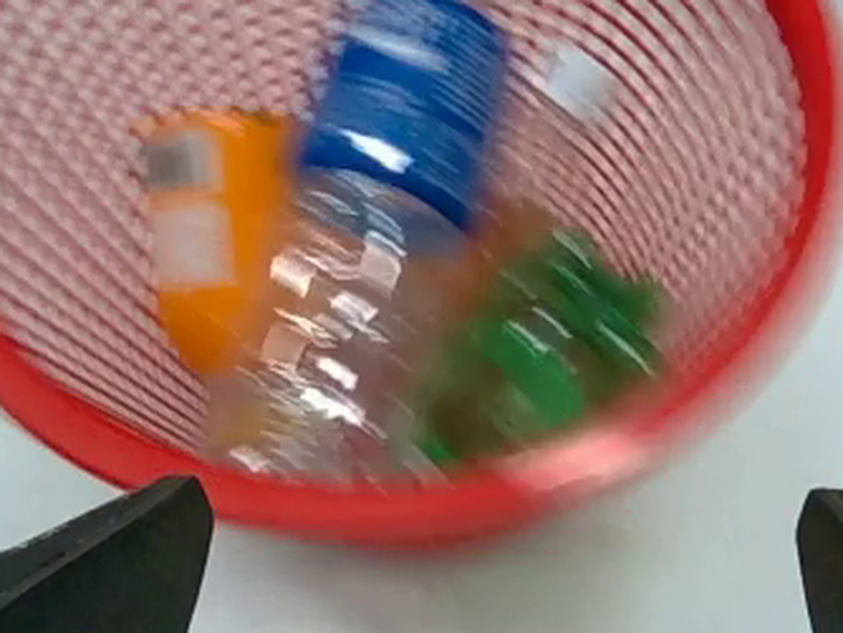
Is the orange bottle at [210, 238] too broad to fit between fingers with a 2 centimeters opening? Answer in JSON.
Answer: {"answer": true}
I need the blue-label bottle at [405, 99] at the orange bottle at [210, 238]. Do I move it left or right in the picture? Answer in JSON.
Answer: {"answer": "left"}
In the displayed image, does the blue-label bottle at [405, 99] lie down or up relative to the orange bottle at [210, 238]? Answer in JSON.
Answer: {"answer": "up"}
